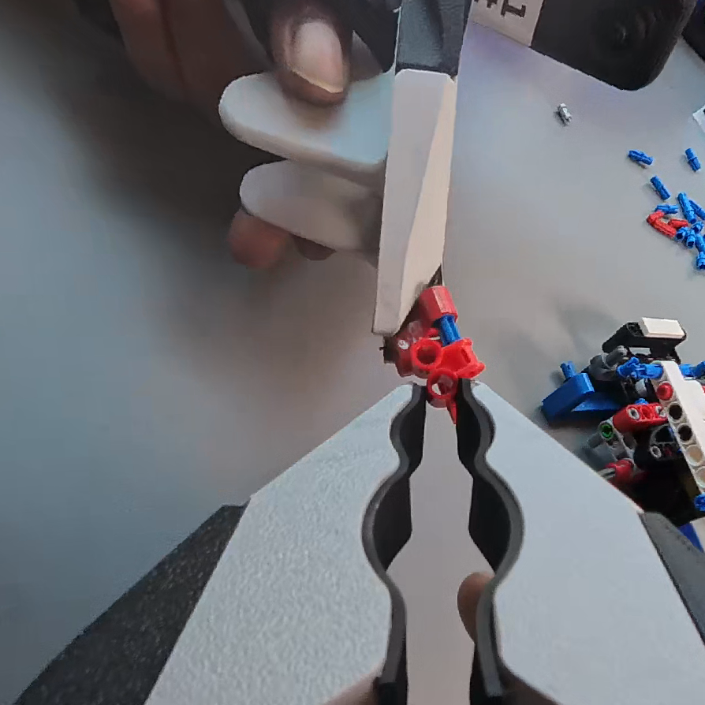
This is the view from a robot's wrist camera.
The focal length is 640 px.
<question>Check if the spot at pixel x=669, y=106 is closer to camera than the spot at pixel x=84, y=461.
Options: No | Yes</question>
<answer>No</answer>
<question>I'd like the distance from the camera to the spot at pixel x=631, y=219.
Options: 51.6 cm | 35.1 cm</question>
<answer>35.1 cm</answer>
<question>Depth estimate for the spot at pixel x=363, y=274, please.
Options: 24.2 cm | 37.8 cm</question>
<answer>24.2 cm</answer>
<question>Verify: the spot at pixel x=65, y=635 has smaller depth from the camera than the spot at pixel x=628, y=185.
Options: No | Yes</question>
<answer>Yes</answer>
<question>What is the depth value of the spot at pixel x=479, y=40?
Options: 5.3 cm | 38.2 cm | 19.8 cm | 10.2 cm</question>
<answer>38.2 cm</answer>
